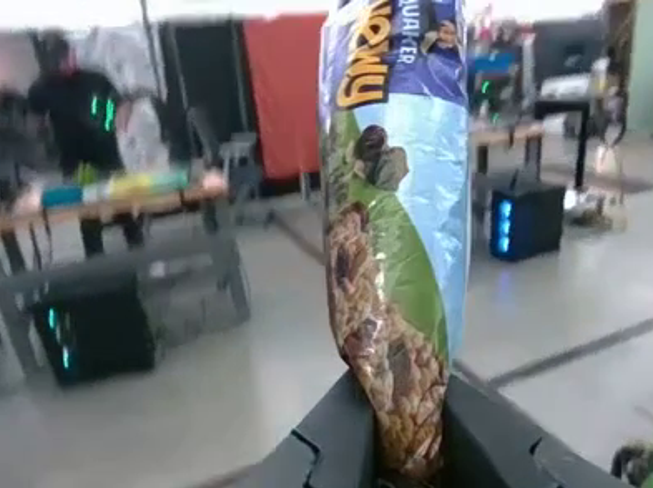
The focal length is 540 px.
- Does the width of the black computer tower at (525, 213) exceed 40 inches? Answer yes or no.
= no
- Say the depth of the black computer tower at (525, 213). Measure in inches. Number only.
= 147.8
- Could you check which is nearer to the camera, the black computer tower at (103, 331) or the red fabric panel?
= black computer tower
